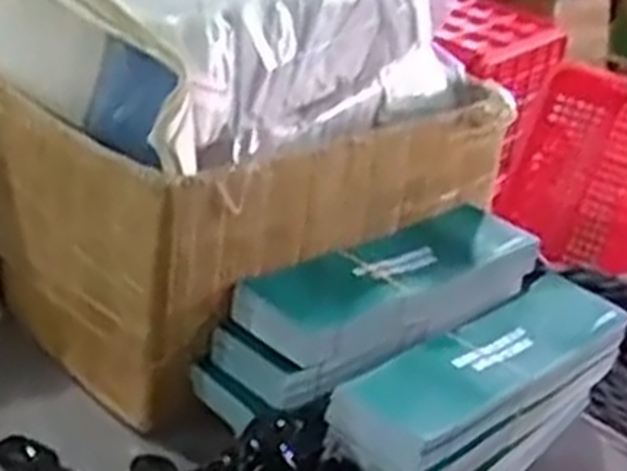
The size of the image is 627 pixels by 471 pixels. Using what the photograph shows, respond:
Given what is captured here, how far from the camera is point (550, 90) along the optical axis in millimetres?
1819

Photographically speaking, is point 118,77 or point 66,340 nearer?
point 118,77

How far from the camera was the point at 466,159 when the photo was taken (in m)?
0.938

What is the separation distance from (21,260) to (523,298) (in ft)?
1.359

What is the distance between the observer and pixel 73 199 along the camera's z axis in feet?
2.540

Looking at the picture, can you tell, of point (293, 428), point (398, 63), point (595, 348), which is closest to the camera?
point (293, 428)

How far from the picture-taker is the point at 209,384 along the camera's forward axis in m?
0.788

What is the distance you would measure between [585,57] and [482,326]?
190.1cm

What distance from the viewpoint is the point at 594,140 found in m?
1.961

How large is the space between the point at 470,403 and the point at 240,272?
192 mm

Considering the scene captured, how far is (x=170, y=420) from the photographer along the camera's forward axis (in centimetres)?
79.7

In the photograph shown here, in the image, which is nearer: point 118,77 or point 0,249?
point 118,77

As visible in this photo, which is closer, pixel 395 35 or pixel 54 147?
pixel 54 147

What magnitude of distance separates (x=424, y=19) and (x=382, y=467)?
0.403 meters

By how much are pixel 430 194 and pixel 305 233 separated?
15.4 centimetres

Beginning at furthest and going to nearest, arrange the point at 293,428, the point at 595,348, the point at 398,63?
the point at 398,63 → the point at 595,348 → the point at 293,428

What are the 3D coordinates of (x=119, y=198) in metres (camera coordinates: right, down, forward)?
(-0.135, -0.026, 0.734)

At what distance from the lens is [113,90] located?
0.769 metres

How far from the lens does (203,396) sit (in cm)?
79.2

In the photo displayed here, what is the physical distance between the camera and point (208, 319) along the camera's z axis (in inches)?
30.85

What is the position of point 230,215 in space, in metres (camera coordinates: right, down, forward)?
(-0.060, -0.014, 0.754)

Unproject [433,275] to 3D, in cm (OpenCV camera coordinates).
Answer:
(9.2, 3.1, 81.7)

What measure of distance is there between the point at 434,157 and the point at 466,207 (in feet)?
0.252
